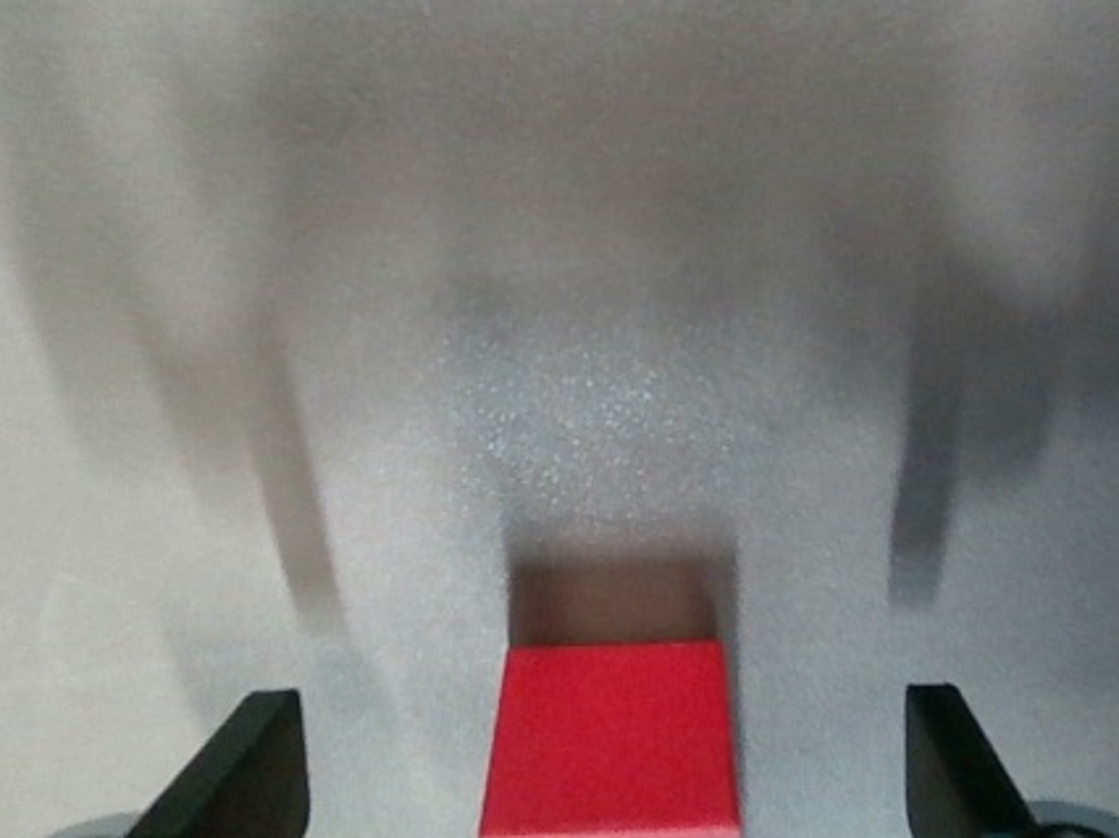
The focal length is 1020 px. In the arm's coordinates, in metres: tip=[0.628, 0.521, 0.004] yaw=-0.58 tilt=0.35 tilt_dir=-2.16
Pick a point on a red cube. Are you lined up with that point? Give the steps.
Red cube: pixel (610, 834)
Going straight down, the gripper lands at: (606, 702)
Gap right in the picture ≈ 0.003 m
Gap up in the picture ≈ 0.012 m, ignoring height (the point only appears below the landing spot because of the viewpoint)
Picture right, in the arm's axes = (cos(yaw), sin(yaw)) = (cos(-0.58), sin(-0.58)) = (0.836, -0.548)
Picture up, in the arm's axes = (-sin(yaw), cos(yaw)) = (0.548, 0.836)
Move = gap right × picture right + gap up × picture up = 0.003 × (0.836, -0.548) + 0.012 × (0.548, 0.836) = (0.009, 0.008) m
Goal = tip + move = (0.628, 0.521) + (0.009, 0.008) = (0.637, 0.529) m
Distance to move = √(0.009² + 0.008²) = 0.012 m
Lined up (within 0.02 m)? 0.012 < 0.02, so yes
